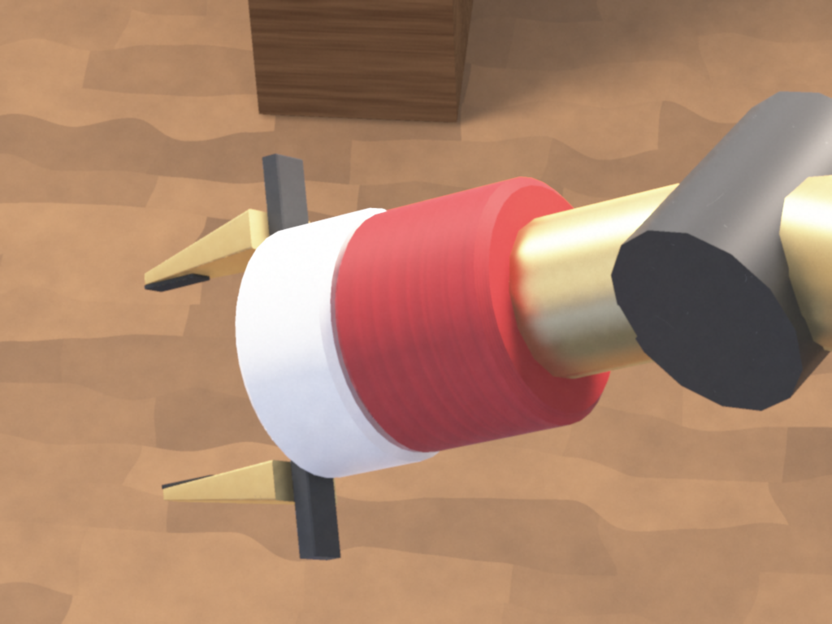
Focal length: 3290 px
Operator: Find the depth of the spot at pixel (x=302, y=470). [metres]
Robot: 0.97
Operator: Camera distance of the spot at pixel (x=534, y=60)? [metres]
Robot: 2.73
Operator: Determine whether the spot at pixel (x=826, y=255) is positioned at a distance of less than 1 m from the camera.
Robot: Yep
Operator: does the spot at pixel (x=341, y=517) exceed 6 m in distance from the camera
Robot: Nope
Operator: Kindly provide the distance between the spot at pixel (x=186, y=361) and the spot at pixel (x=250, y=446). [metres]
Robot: 0.10
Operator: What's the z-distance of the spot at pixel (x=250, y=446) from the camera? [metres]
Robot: 2.45
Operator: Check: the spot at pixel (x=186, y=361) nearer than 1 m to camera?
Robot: Nope
